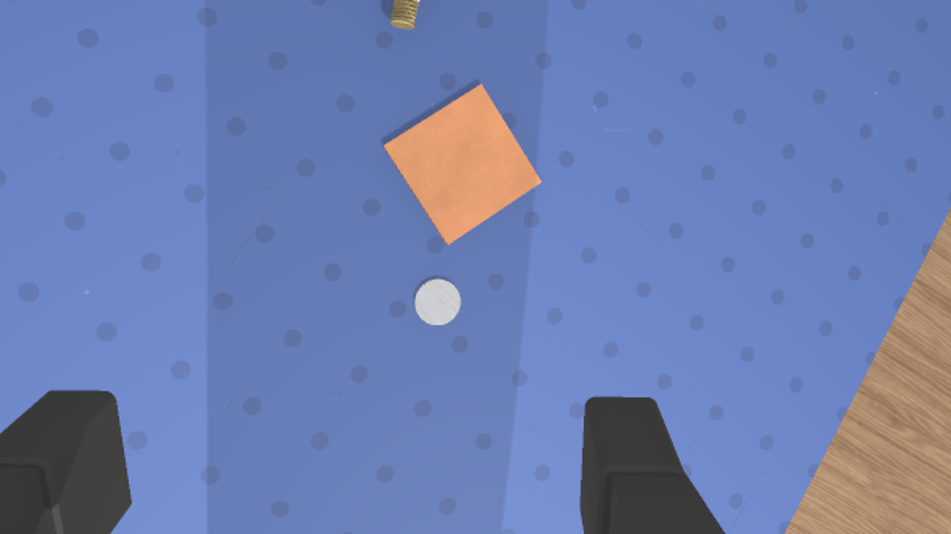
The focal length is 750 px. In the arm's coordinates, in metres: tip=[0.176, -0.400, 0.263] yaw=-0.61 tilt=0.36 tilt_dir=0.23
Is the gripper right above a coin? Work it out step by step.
Coin: at (437, 302)
Where the gripper would land: (318, 275)
Gap right in the picture ≈ 0.056 m
Gap up in the picture ≈ -0.014 m
Picture right, in the arm's axes = (cos(yaw), sin(yaw)) = (cos(-0.61), sin(-0.61)) = (0.820, -0.573)
Picture up, in the arm's axes = (-sin(yaw), cos(yaw)) = (0.573, 0.820)
Move = gap right × picture right + gap up × picture up = 0.056 × (0.820, -0.573) + (-0.014) × (0.573, 0.820) = (0.038, -0.044) m
New position = tip + move = (0.176, -0.400) + (0.038, -0.044) = (0.214, -0.444) m
Length of the move = √(0.038² + (-0.044)²) = 0.058 m
Lined up (within 0.02 m)? 0.058 ≥ 0.02, so no
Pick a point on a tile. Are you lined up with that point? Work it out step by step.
Tile: at (462, 164)
Where the gripper would land: (318, 275)
Gap right in the picture ≈ 0.068 m
Gap up in the picture ≈ 0.053 m
Picture right, in the arm's axes = (cos(yaw), sin(yaw)) = (cos(-0.61), sin(-0.61)) = (0.820, -0.573)
Picture up, in the arm's axes = (-sin(yaw), cos(yaw)) = (0.573, 0.820)
Move = gap right × picture right + gap up × picture up = 0.068 × (0.820, -0.573) + 0.053 × (0.573, 0.820) = (0.086, 0.004) m
New position = tip + move = (0.176, -0.400) + (0.086, 0.004) = (0.262, -0.396) m
Length of the move = √(0.086² + 0.004²) = 0.086 m
Lined up (within 0.02 m)? 0.086 ≥ 0.02, so no
